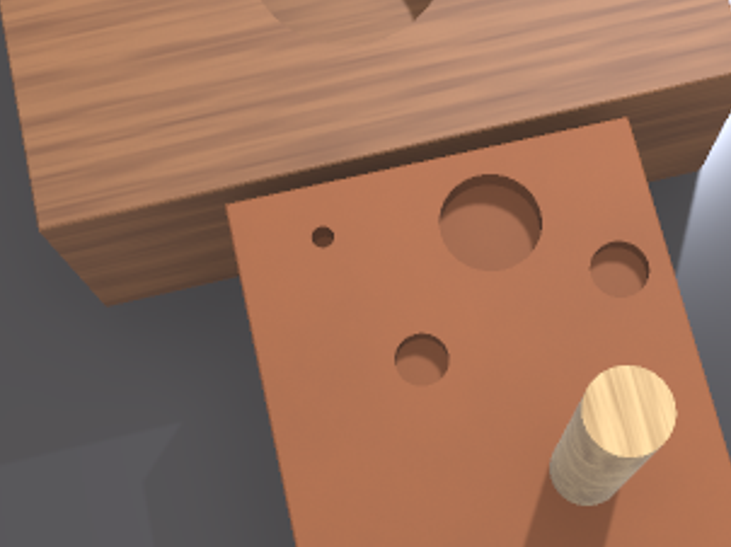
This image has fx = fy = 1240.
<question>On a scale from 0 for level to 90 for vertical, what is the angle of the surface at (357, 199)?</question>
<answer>0 degrees.</answer>
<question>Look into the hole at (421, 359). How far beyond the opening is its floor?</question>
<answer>5 millimetres.</answer>
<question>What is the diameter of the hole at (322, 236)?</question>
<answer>6 millimetres.</answer>
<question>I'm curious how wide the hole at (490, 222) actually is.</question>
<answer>26 millimetres.</answer>
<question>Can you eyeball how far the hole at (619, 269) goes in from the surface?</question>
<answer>5 millimetres.</answer>
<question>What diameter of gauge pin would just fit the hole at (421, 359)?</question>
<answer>13 millimetres.</answer>
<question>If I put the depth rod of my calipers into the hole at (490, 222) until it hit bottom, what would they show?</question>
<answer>7 millimetres.</answer>
